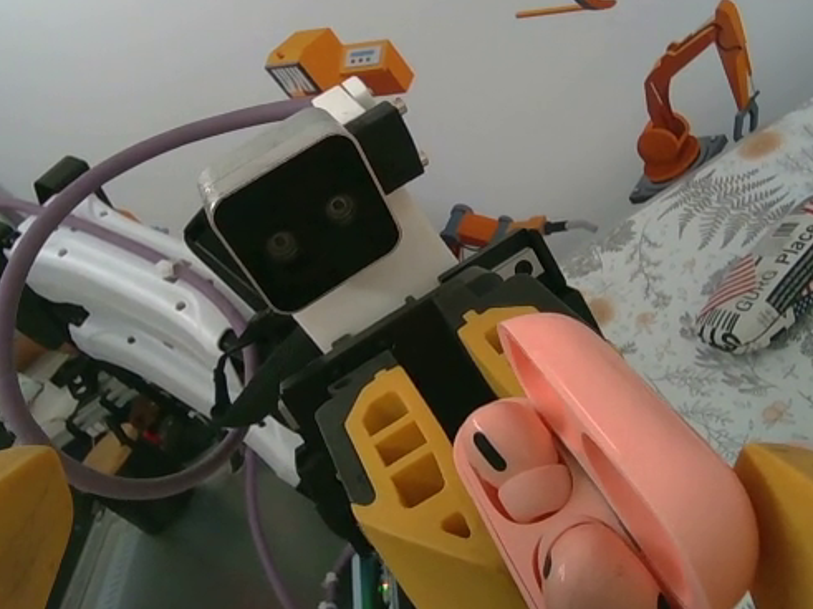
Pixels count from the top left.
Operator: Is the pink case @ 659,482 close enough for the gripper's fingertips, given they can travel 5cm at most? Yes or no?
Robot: yes
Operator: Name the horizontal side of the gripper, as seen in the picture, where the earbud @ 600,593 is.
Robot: right
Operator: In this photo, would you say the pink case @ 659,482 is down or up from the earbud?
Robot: up
